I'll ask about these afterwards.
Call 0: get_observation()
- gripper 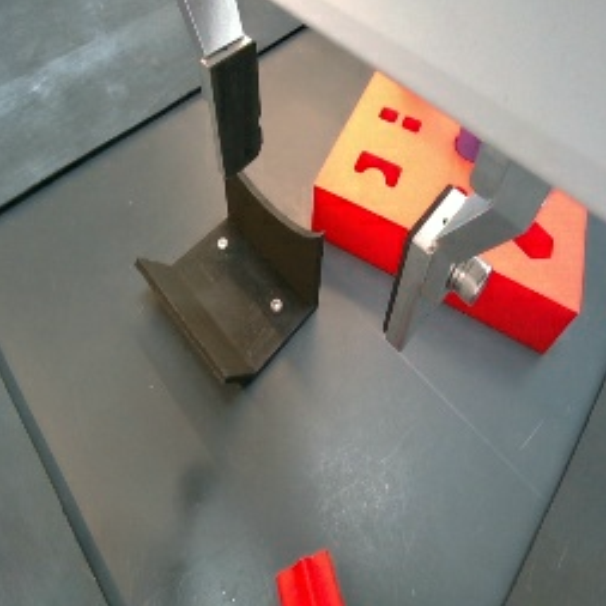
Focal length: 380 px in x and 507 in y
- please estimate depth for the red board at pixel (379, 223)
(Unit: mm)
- The camera is separated from the red board at pixel (379, 223) by 334 millimeters.
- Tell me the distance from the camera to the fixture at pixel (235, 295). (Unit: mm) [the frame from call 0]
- The range from the camera to the fixture at pixel (235, 295) is 337 millimeters.
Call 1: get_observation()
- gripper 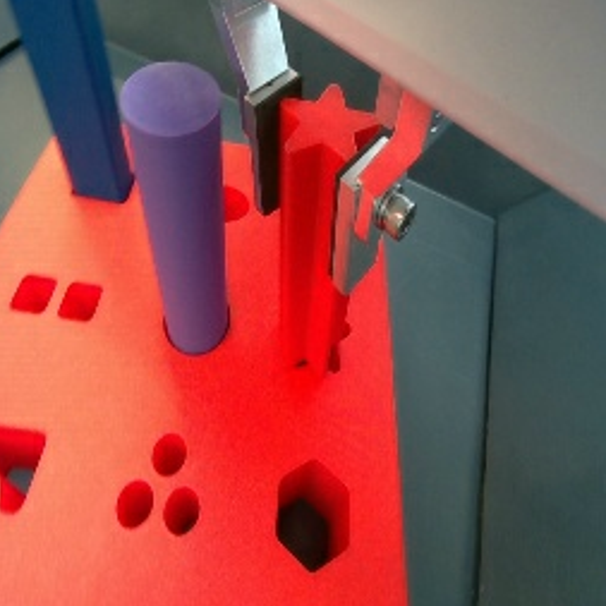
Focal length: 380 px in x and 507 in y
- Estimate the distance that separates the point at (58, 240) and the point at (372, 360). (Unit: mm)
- As the crow flies, the point at (58, 240) to the point at (372, 360) is 187 millimeters.
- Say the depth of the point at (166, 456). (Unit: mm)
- The camera is separated from the point at (166, 456) by 178 millimeters.
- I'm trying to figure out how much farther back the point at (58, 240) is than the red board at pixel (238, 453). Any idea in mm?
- The camera's distance to the point at (58, 240) is greater than its distance to the red board at pixel (238, 453) by 39 millimeters.
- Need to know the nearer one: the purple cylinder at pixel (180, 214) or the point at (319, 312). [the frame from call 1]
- Of the purple cylinder at pixel (180, 214) and the point at (319, 312), nearest the camera position is the purple cylinder at pixel (180, 214).
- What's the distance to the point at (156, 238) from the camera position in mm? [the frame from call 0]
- The estimated depth of the point at (156, 238) from the camera is 373 millimeters.
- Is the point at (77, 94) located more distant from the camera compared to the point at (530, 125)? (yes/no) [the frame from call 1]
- yes
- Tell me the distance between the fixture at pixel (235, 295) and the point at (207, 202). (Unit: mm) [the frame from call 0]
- In the real scene, the fixture at pixel (235, 295) and the point at (207, 202) are separated by 106 millimeters, point to point.
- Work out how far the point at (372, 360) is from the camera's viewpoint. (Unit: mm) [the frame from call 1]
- The point at (372, 360) is at a depth of 206 millimeters.
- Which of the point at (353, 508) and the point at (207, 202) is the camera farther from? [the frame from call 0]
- Comparing the point at (207, 202) and the point at (353, 508), the more distant object is the point at (207, 202).
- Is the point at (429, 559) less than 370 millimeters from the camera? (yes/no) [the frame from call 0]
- yes
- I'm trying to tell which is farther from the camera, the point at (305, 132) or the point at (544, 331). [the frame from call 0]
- Between the point at (305, 132) and the point at (544, 331), the one lying at greater depth is the point at (305, 132).
